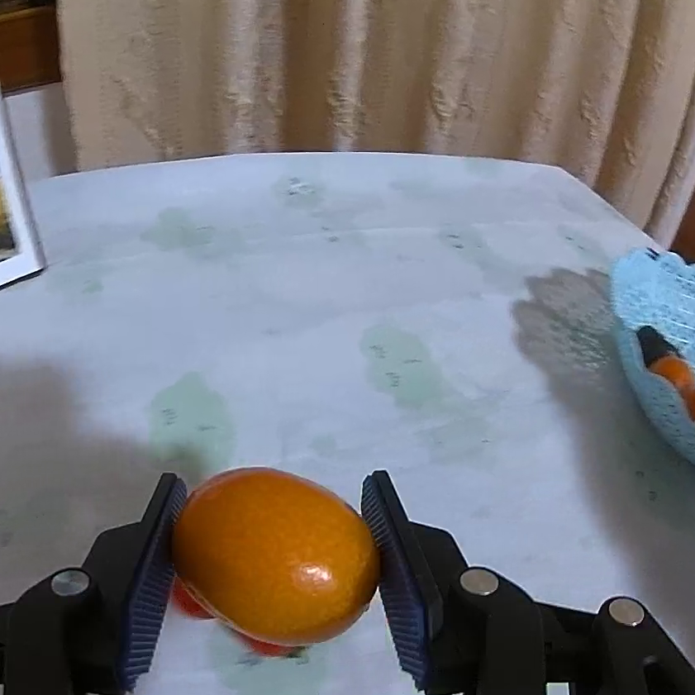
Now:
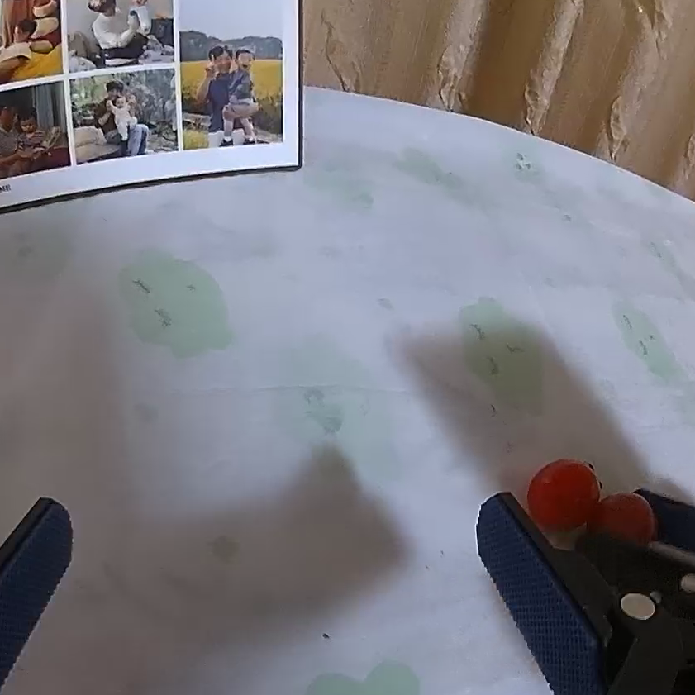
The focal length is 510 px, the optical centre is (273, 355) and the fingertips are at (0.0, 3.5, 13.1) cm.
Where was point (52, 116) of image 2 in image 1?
out of view
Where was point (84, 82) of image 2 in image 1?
out of view
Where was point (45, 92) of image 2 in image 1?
out of view
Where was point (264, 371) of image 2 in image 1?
out of view
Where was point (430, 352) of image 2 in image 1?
[114, 448]
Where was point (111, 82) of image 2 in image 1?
out of view
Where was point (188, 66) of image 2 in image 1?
out of view
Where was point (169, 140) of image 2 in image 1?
out of view
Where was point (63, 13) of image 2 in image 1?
out of view
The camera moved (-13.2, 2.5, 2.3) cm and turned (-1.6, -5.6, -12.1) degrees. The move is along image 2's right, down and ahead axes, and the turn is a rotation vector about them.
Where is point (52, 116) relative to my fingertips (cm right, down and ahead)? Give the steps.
Same point in image 1: out of view, so can't triangulate
Depth by eye ≈ 24.7 cm
Right of the camera ≈ -12.6 cm
Down from the camera ≈ -13.6 cm
Offset = (right, down, depth) − fingertips = (-12.6, -13.6, 24.7) − (0.0, 3.5, 13.1) = (-12.6, -17.1, 11.6) cm
Between the fingers? no
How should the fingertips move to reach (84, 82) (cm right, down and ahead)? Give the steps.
Same point in image 1: out of view, so can't triangulate
Depth by eye ≈ 24.5 cm
Right of the camera ≈ -10.8 cm
Down from the camera ≈ -15.5 cm
Offset = (right, down, depth) − fingertips = (-10.8, -15.5, 24.5) − (0.0, 3.5, 13.1) = (-10.8, -19.0, 11.4) cm
Between the fingers? no
